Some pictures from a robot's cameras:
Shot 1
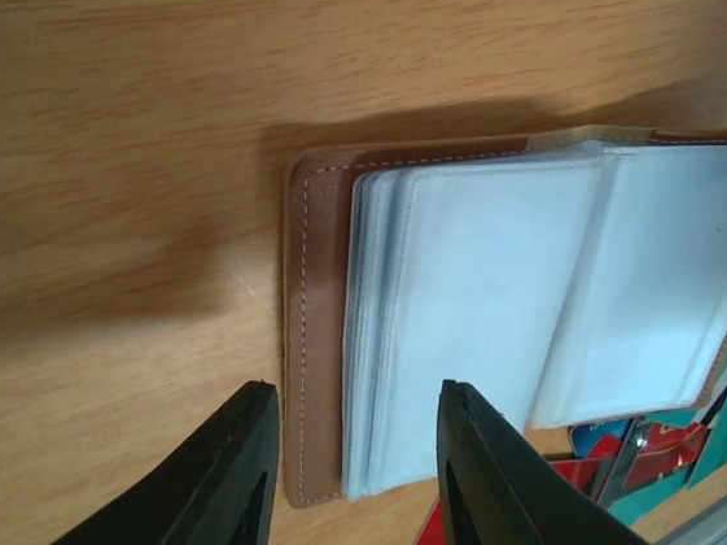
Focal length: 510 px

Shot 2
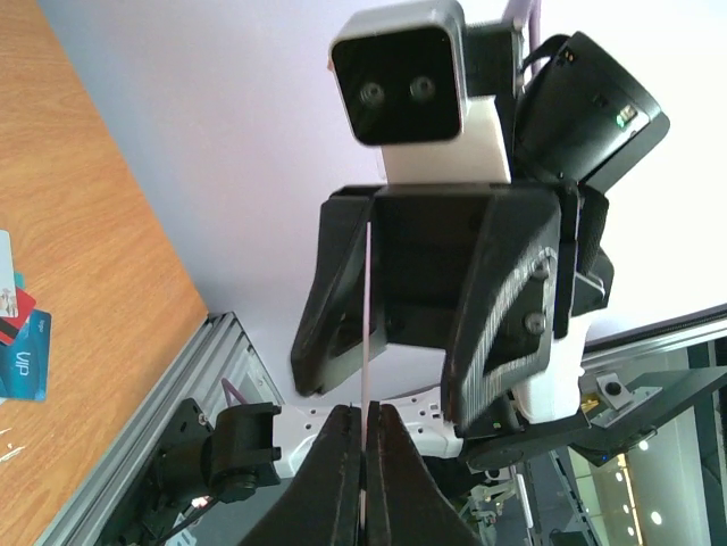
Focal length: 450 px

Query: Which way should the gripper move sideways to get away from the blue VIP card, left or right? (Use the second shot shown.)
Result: right
